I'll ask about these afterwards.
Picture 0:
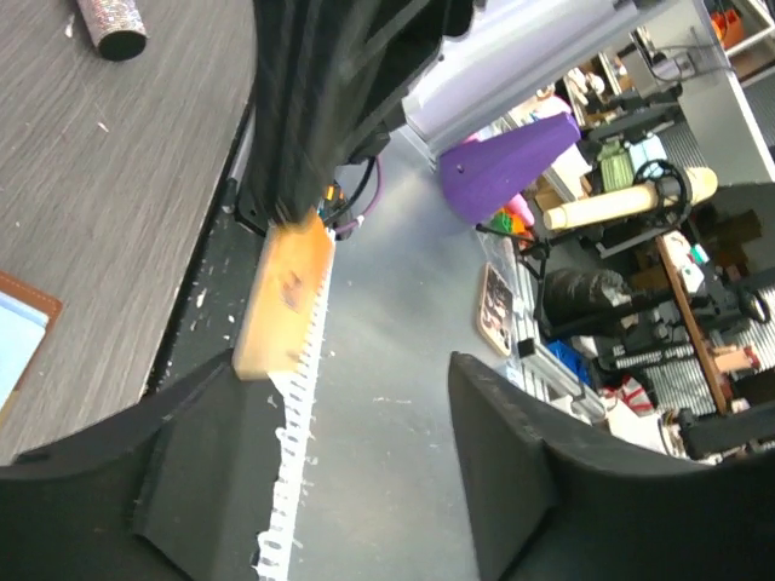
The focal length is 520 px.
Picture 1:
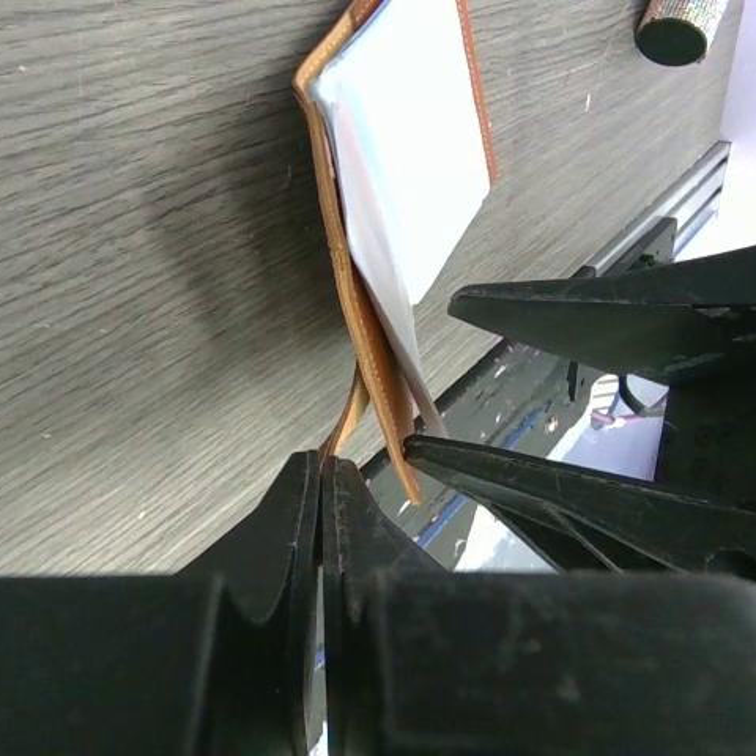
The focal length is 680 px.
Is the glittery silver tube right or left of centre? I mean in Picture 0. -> Left
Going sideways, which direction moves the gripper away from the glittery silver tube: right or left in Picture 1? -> Left
